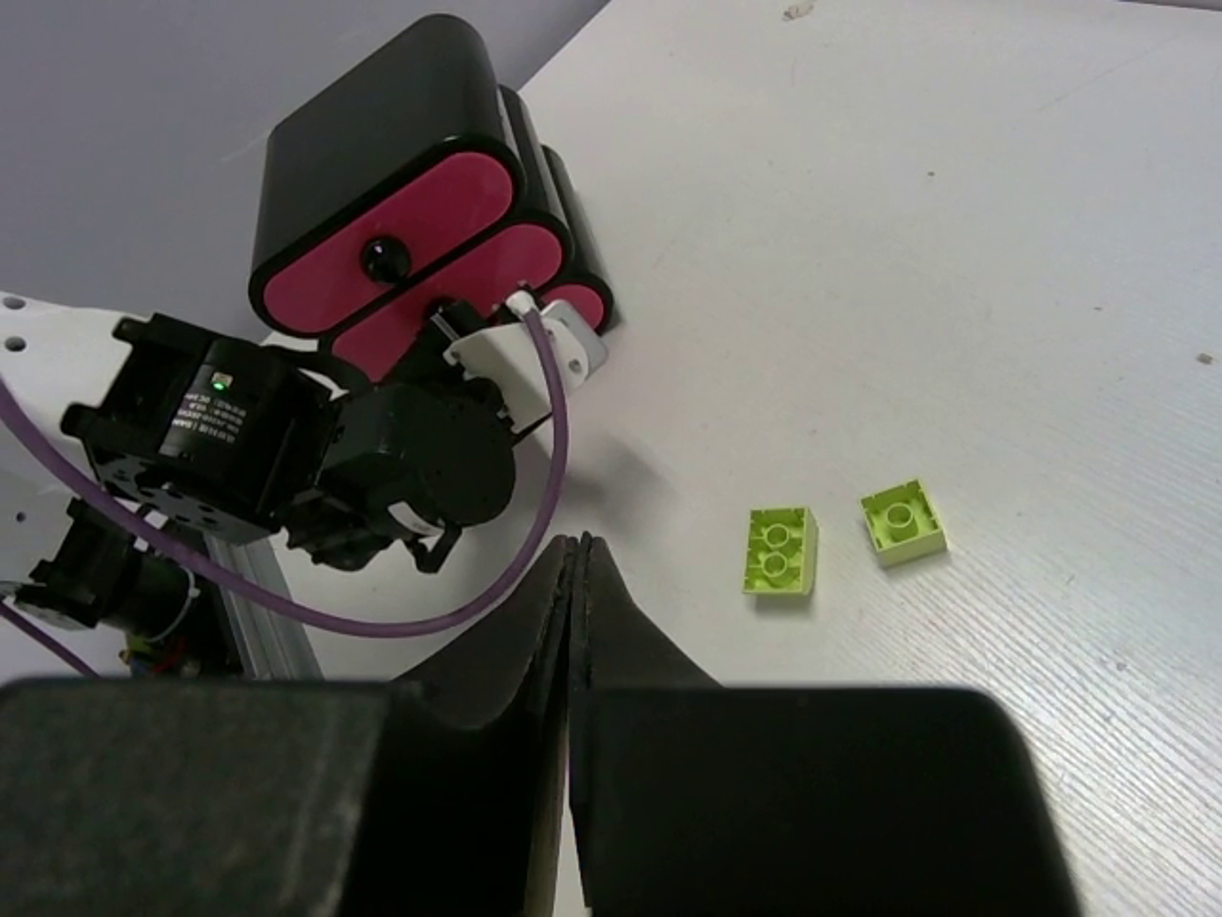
From which side should air be blown at the round black knob located at <384, 256> to move it away from the photo's middle, right or left? right
Sliding the round black knob located at <384, 256> away from the green lego located at <902, 520>? Push it left or right, as the camera sees it? left
If the robot turned its wrist camera as little as possible so that the green lego located at <902, 520> just slipped out of view, would it turn left or right? left
